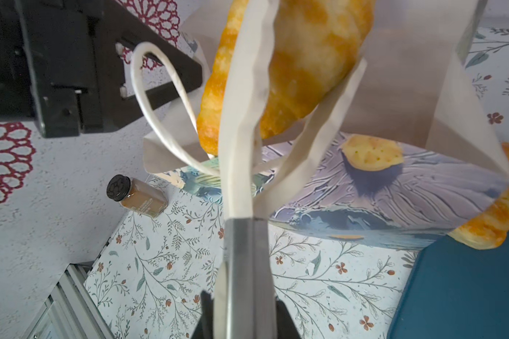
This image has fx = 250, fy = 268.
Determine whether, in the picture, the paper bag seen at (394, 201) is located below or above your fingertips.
above
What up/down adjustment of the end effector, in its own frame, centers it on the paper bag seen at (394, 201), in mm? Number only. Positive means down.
-14
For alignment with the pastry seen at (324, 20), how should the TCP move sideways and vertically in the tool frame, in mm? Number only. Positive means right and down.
32, -95
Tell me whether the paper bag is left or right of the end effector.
right
